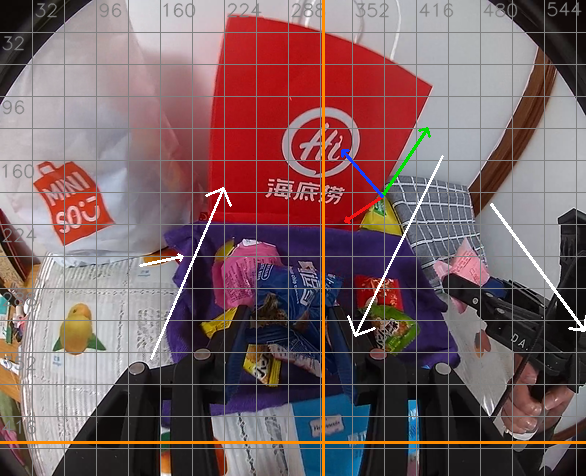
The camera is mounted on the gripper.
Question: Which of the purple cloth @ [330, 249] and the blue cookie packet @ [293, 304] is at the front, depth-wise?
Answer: the blue cookie packet

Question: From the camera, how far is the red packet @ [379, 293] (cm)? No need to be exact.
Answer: 27 cm

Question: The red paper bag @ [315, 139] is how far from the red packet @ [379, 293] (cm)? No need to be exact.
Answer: 20 cm

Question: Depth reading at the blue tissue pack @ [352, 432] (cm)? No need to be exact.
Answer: 13 cm

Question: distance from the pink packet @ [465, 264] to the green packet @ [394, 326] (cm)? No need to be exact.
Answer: 10 cm

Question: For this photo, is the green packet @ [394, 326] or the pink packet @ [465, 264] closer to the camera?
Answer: the pink packet

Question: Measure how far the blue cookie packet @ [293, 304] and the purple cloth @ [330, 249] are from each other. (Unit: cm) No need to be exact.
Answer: 21 cm

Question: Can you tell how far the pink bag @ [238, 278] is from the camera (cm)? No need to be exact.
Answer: 20 cm

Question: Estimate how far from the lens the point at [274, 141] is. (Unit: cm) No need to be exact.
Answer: 20 cm

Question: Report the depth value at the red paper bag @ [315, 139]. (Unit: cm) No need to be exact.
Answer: 20 cm

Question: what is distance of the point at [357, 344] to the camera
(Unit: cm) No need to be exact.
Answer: 8 cm

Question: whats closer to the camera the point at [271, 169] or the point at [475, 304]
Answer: the point at [475, 304]

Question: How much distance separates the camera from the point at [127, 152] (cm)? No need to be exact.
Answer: 13 cm

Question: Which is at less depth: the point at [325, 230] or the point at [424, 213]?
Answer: the point at [325, 230]

